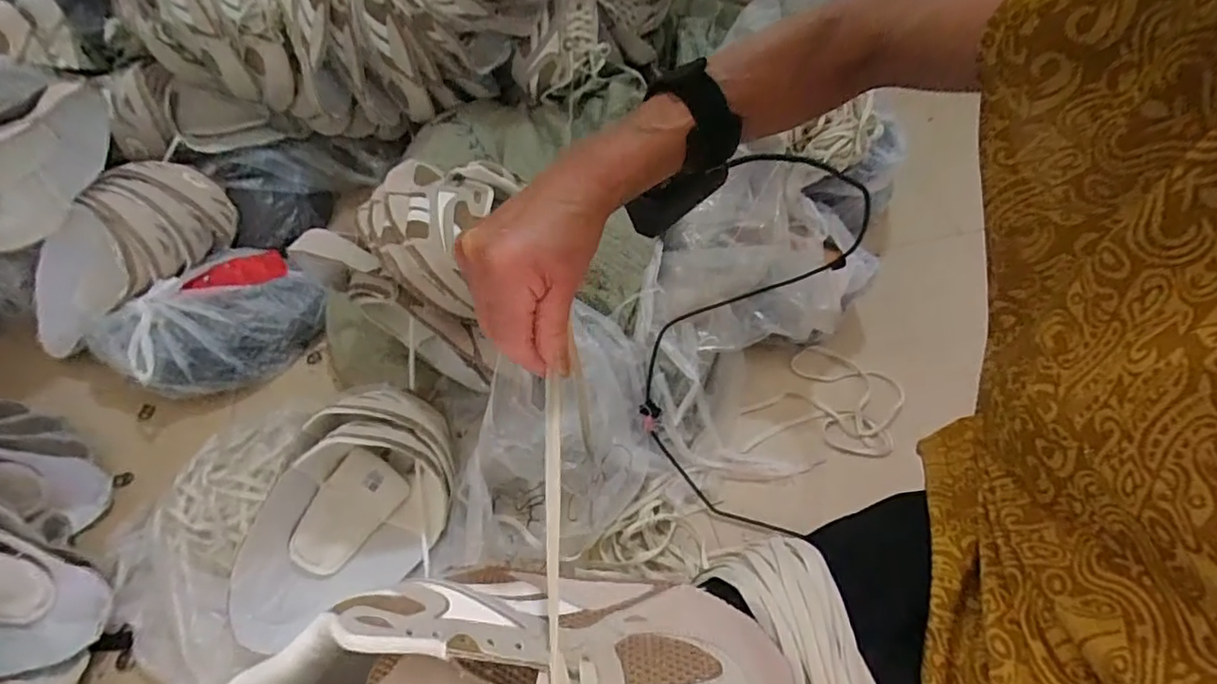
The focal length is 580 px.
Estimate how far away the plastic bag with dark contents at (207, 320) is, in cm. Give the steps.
Edge pixels: (119, 373), (319, 283)
True size ≈ 31.2 cm
Apparent size = √((319 − 119)² + (373 − 283)²) = 219 px
Depth = focal length × true size ÷ apparent size = 580 × 31.2 ÷ 219 = 82.6 cm
